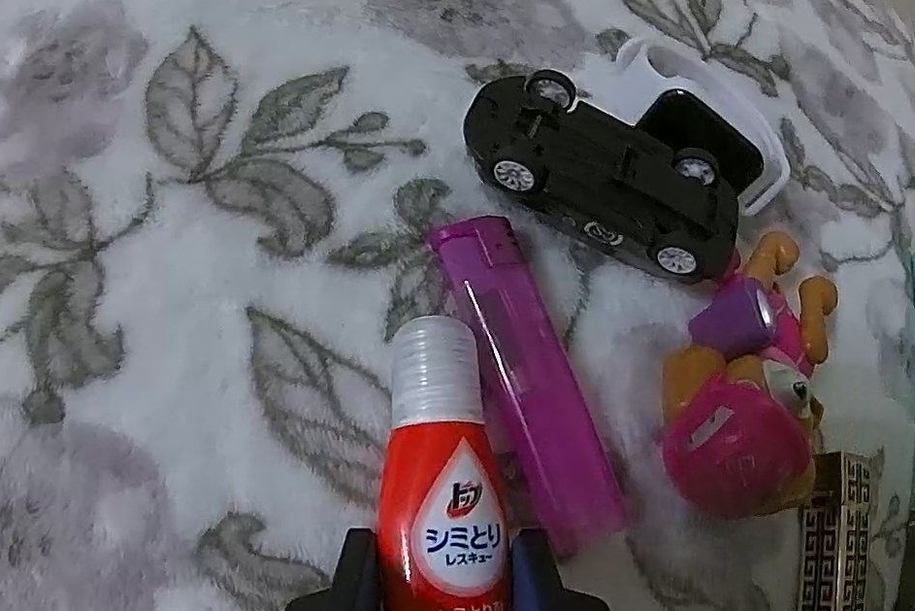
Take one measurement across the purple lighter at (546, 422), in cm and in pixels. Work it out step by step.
Physical span ~ 8.0 cm
Endpoints: (467, 221), (594, 542)
Apparent span = sqrt((594 - 467)**2 + (542 - 221)**2) = 345 px
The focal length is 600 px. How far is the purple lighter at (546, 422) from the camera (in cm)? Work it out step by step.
Distance from the camera = focal length * physical span / apparent span = 600 * 8.0 / 345 = 13.9 cm
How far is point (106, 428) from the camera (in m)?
0.118
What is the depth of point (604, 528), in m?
0.130
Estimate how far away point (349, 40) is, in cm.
15.2
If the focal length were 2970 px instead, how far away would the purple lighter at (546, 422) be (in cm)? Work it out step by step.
Distance from the camera = focal length * physical span / apparent span = 2970 * 8.0 / 345 = 68.9 cm
